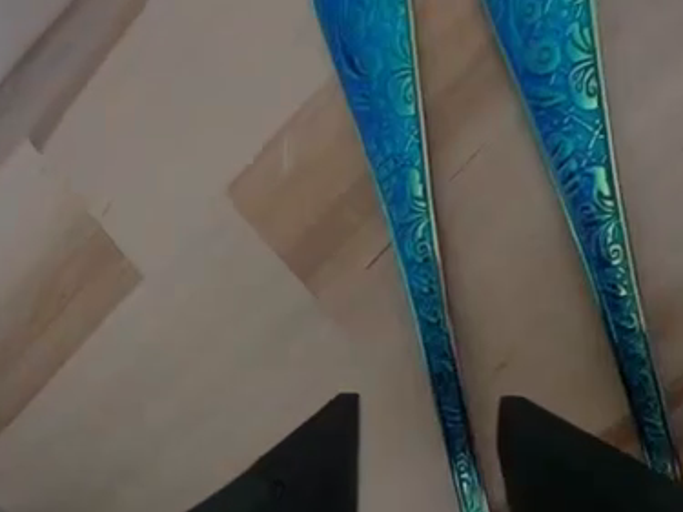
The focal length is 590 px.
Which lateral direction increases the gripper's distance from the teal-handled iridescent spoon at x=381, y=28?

Right.

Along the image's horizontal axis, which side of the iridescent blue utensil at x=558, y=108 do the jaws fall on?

Left.

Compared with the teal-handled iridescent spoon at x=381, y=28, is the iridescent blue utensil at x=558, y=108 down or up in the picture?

Down.

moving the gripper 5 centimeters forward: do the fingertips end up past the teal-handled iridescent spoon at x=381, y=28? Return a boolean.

True

